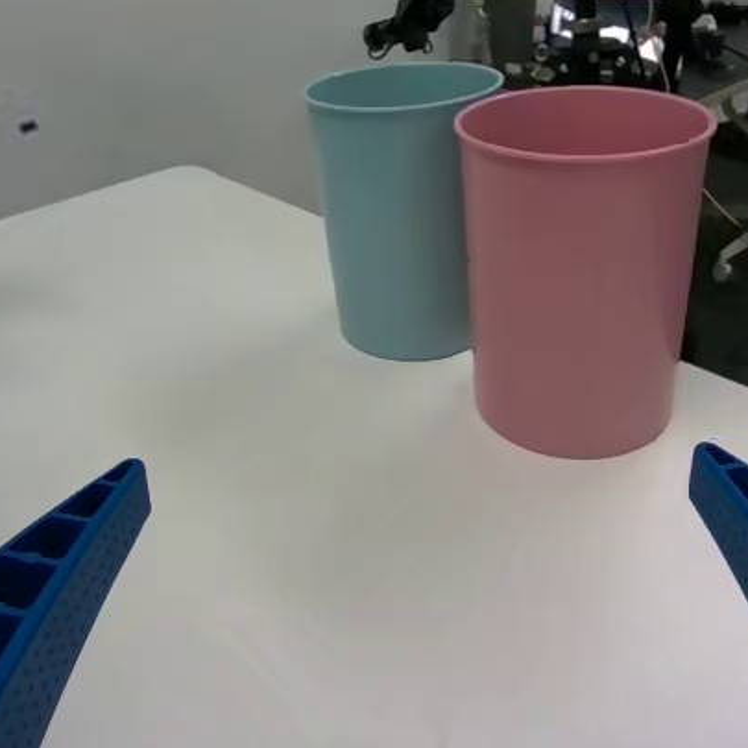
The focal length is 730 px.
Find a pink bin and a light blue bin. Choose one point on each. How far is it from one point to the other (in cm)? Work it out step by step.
Pink bin: pixel (580, 235), depth ≈ 41.9 cm
Light blue bin: pixel (386, 157), depth ≈ 53.7 cm
Offset across the image ≈ 13.2 cm
Depth offset = 53.7 - 41.9 = 11.8 cm
Straight-line distance = sqrt(offset across the image^2 + depth offset^2) = sqrt(13.2^2 + 11.8^2) = 17.7 cm
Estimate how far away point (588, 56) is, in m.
1.041
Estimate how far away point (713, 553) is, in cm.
42.2
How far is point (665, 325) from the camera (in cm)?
46.7
